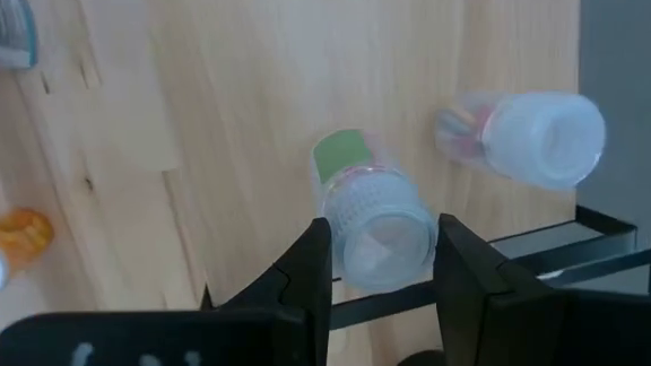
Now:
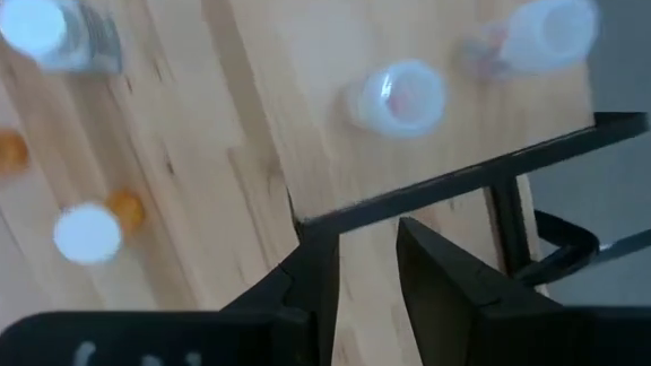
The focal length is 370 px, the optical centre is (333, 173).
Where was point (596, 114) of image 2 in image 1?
[578, 207]
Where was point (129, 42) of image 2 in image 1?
[48, 32]
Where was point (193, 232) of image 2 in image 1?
[112, 261]
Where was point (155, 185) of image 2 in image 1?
[69, 205]
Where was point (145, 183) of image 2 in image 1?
[56, 201]
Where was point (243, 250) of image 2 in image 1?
[170, 285]
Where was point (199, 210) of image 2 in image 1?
[121, 237]
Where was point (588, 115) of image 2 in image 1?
[569, 209]
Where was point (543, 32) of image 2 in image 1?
[538, 139]
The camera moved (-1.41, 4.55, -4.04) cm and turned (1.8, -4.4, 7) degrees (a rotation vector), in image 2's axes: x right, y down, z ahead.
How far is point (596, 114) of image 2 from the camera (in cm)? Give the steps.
In image 1: (578, 207)
Lens distortion: small
With the camera's turn undone = (578, 207) rotated by (-1.8, 4.4, -7) degrees = (625, 187)
Shift in y = 187 - 114 = 73 px
Pixels from centre = 187 - 173 = 14 px
Depth = (focal length × move down - pixels from centre × move ahead) / shift = (370 × 4.55 - 14 × (-4.04)) / 73 = (1683.5 - (-56.56)) / 73 = 1740.06 / 73 = 23.8 cm
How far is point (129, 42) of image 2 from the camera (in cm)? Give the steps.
In image 1: (48, 32)
Lens distortion: small
With the camera's turn undone = (48, 32) rotated by (-1.8, 4.4, -7) degrees = (80, 84)
Shift in x = 80 - 129 = -49 px
Pixels from centre = 80 - 333 = -253 px
Depth = (focal length × move right - pixels from centre × move ahead) / shift = (370 × (-1.41) - (-253) × (-4.04)) / (-49) = (-521.7 - 1022.12) / (-49) = -1543.82 / (-49) = 31.5 cm
